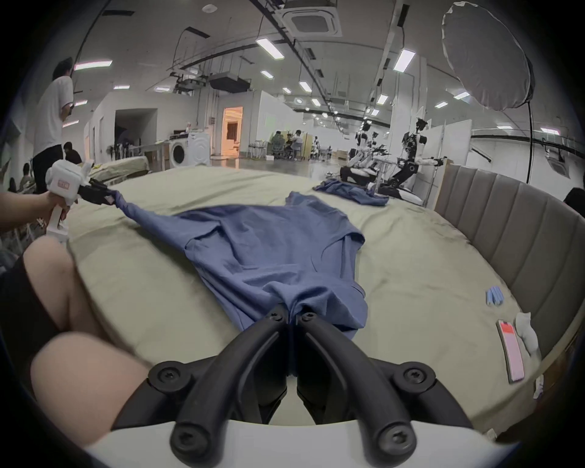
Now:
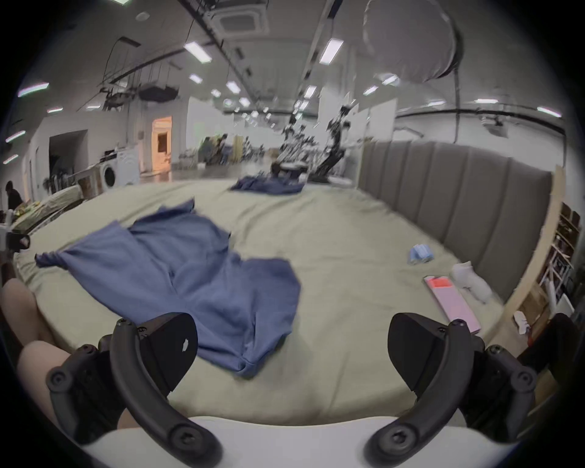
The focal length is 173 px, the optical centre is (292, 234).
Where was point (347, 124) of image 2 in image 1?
[423, 140]
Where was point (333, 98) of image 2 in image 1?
[406, 109]
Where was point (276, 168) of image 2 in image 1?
[345, 172]
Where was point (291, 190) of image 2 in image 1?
[377, 203]
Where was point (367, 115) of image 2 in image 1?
[441, 132]
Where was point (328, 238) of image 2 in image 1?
[425, 265]
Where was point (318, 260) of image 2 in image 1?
[422, 289]
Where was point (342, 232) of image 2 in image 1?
[435, 261]
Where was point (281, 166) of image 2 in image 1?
[351, 171]
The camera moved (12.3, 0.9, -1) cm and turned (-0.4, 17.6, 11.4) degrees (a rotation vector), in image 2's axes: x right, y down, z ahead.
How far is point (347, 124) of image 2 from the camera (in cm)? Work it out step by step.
Match in image 1: (423, 140)
Lens distortion: too large to triangulate
Depth by eye ≈ 209.5 cm
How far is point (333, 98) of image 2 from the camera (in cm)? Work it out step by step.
Match in image 1: (406, 109)
Lens distortion: too large to triangulate
Depth by eye ≈ 481.5 cm
